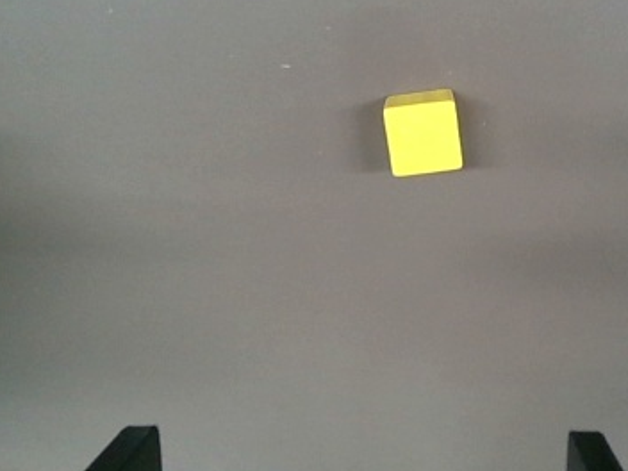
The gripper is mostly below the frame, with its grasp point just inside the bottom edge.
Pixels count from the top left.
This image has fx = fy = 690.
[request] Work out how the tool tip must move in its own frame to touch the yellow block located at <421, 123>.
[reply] right 1.8cm / up 7.3cm / forward 31.7cm
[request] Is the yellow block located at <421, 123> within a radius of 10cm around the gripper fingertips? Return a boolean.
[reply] false
